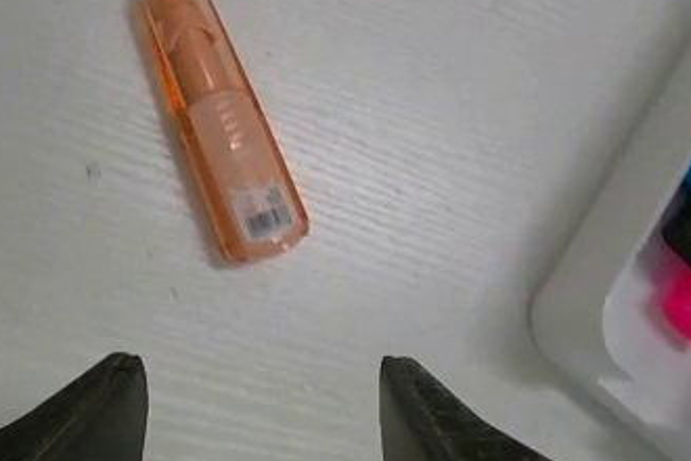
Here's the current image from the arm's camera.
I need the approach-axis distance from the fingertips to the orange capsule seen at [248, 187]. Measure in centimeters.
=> 8.5 cm.
